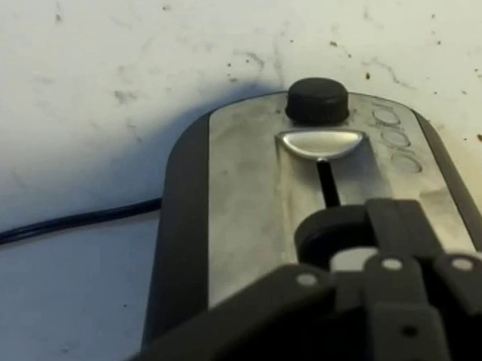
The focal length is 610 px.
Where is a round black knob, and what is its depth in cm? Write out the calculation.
Pixel: (315, 108)
Edges: (286, 101), (347, 101)
Size in the image = 347 - 286 = 61 px
True size ≈ 2.7 cm
Depth = focal length · true size / size in the image = 610 · 2.7 / 61 = 27.0 cm
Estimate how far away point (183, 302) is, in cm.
20.7
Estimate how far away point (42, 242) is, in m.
0.36
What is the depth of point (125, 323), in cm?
39.6
